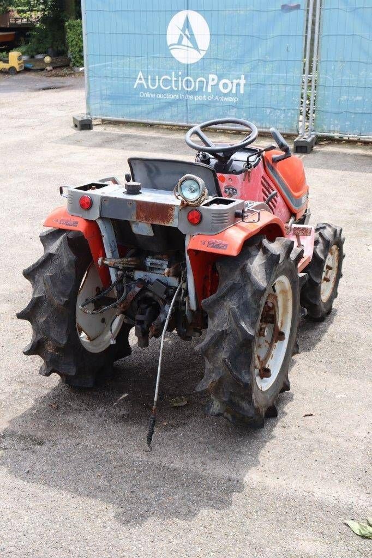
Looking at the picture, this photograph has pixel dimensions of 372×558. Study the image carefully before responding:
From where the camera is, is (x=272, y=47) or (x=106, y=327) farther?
(x=272, y=47)

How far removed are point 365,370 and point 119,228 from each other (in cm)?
208

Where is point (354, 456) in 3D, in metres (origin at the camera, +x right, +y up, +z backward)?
(0.97, -1.03, -3.81)

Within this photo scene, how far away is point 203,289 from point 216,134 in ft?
29.3

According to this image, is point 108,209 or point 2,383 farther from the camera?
point 2,383

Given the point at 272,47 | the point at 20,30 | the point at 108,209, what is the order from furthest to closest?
the point at 20,30, the point at 272,47, the point at 108,209

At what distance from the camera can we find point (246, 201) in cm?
430

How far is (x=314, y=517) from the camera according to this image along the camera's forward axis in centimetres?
335

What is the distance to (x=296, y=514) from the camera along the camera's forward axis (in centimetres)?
336

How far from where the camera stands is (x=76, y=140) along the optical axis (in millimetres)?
12617

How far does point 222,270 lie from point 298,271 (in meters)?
1.23

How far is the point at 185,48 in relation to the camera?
12273 millimetres

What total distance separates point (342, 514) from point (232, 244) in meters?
1.50

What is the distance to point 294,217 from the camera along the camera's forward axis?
18.4ft

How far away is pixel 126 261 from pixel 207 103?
9.01 m

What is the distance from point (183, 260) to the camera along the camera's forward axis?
13.4ft

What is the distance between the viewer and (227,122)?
5020 mm

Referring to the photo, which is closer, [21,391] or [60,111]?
[21,391]

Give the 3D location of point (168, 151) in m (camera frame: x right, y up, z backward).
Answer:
(-0.30, 2.23, -11.55)

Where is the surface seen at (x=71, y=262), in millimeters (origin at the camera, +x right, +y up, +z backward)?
(-698, 98, -4012)

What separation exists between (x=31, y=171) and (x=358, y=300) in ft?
20.9

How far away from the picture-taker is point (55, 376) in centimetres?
471

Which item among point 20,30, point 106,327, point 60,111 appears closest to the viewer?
point 106,327
